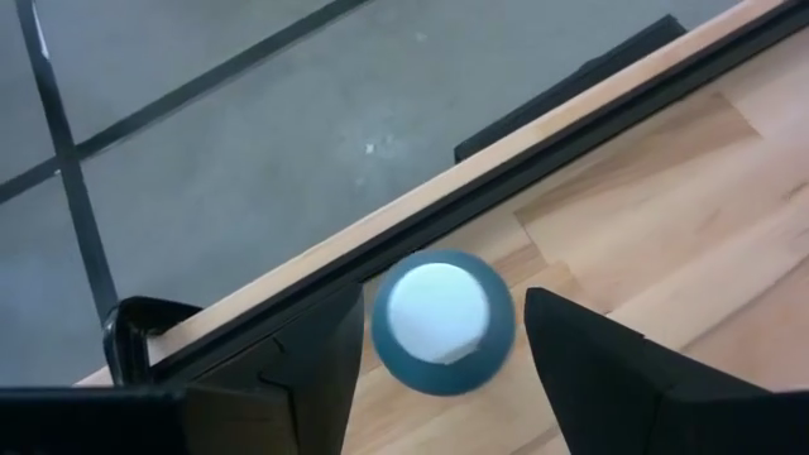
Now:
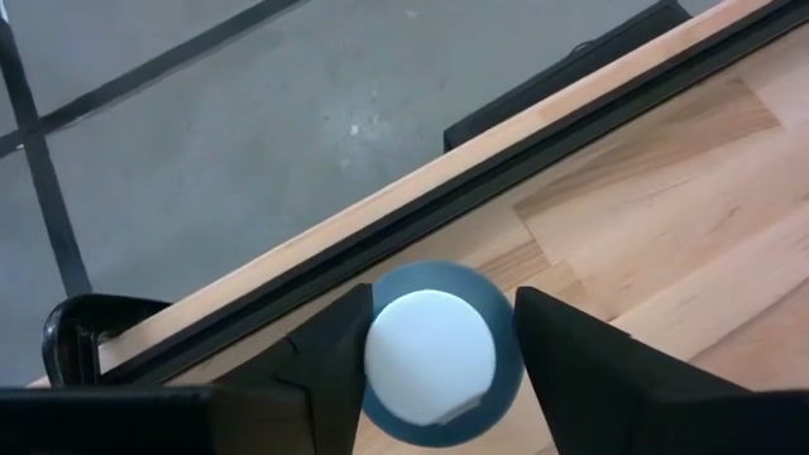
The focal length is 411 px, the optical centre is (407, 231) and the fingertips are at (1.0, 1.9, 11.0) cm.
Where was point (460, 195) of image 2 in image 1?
[463, 204]
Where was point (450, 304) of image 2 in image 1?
[453, 275]
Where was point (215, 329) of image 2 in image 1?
[247, 326]
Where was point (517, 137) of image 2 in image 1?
[514, 151]
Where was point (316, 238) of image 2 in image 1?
[328, 249]
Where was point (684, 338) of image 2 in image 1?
[675, 329]
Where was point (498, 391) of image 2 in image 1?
[493, 343]
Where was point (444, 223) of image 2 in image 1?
[449, 230]
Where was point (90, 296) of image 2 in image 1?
[139, 298]
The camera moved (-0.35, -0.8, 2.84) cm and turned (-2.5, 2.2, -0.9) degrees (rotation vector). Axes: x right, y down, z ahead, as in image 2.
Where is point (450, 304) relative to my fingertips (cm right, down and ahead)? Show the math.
In image 1: (453, 275)
Lens distortion: small
With the camera's turn undone = (453, 275) rotated by (2.5, -2.2, 0.9) degrees = (436, 257)
Shift in y = 257 - 304 = -47 px
Pixels from centre = 257 - 231 = 26 px
Depth = (focal length * move down - pixels from centre * move ahead) / shift = (411 * (-0.8) - 26 * 2.84) / (-47) = (-328.8 - 73.84) / (-47) = -402.64 / (-47) = 8.6 cm
Right of the camera = (x - centre x) * depth / focal length = (450 - 407) * 8.6 / 411 = 0.9 cm
Down from the camera = (y - centre y) * depth / focal length = (304 - 231) * 8.6 / 411 = 1.5 cm
Offset = (right, down, depth) - fingertips = (0.9, 1.5, 8.6) - (1.0, 1.9, 11.0) = (-0.1, -0.4, -2.4) cm
Between the fingers? maybe
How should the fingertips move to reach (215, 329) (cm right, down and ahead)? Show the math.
In image 1: (247, 326)
Lens distortion: small
With the camera's turn undone = (247, 326) rotated by (2.5, -2.2, 0.9) degrees = (229, 306)
Shift in y = 306 - 329 = -23 px
Pixels from centre = 306 - 231 = 75 px
Depth = (focal length * move down - pixels from centre * move ahead) / shift = (411 * (-0.8) - 75 * 2.84) / (-23) = (-328.8 - 213) / (-23) = -541.8 / (-23) = 23.6 cm
Right of the camera = (x - centre x) * depth / focal length = (215 - 407) * 23.6 / 411 = -11.0 cm
Down from the camera = (y - centre y) * depth / focal length = (329 - 231) * 23.6 / 411 = 5.6 cm
Offset = (right, down, depth) - fingertips = (-11.0, 5.6, 23.6) - (1.0, 1.9, 11.0) = (-12.0, 3.7, 12.6) cm
Between the fingers? no
